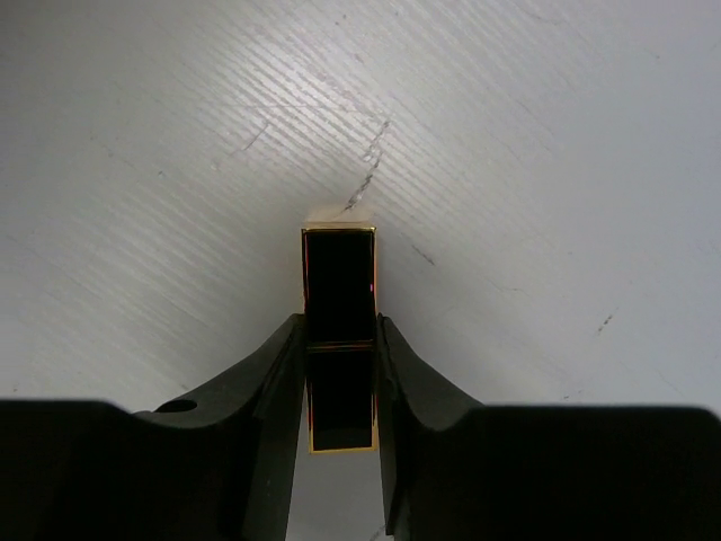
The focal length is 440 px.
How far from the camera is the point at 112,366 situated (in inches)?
6.15

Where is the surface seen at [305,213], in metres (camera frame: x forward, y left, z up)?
(0.151, 0.019, 0.022)

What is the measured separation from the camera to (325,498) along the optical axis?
173 mm

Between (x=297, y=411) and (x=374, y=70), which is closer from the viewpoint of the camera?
(x=297, y=411)

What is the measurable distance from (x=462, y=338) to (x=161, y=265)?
0.361ft

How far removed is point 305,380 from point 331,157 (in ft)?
0.240

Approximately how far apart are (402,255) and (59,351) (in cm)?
12.6

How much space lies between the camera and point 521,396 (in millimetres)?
170

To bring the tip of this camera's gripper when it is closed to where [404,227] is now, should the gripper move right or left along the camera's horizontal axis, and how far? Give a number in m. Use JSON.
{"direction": "right", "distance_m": 0.022}

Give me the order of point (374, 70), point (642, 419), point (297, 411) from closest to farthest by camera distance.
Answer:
1. point (642, 419)
2. point (297, 411)
3. point (374, 70)

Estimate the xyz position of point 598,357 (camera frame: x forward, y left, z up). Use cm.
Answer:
(16.9, -9.2, -3.1)

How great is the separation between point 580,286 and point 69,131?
0.603ft

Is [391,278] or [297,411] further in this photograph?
[391,278]

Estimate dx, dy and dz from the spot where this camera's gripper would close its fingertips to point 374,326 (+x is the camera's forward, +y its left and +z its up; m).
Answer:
(-0.010, -0.011, 0.001)

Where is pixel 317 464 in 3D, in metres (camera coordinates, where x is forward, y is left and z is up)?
(0.170, 0.017, -0.073)

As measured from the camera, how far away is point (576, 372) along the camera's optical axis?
0.557ft

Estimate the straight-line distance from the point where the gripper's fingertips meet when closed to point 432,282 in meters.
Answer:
0.036

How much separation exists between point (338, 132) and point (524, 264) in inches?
3.18

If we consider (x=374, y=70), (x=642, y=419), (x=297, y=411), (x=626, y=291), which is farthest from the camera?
(x=626, y=291)

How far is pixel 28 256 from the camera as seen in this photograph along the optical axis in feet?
0.481

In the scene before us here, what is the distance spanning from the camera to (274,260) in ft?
0.502

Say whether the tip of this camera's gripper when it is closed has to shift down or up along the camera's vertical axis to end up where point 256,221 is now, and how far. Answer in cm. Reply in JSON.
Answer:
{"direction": "up", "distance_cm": 3.5}

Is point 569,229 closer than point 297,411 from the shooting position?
No

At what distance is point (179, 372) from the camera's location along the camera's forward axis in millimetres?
158

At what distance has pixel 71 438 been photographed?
0.105 ft

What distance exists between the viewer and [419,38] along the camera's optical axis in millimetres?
142

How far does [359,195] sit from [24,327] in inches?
4.92
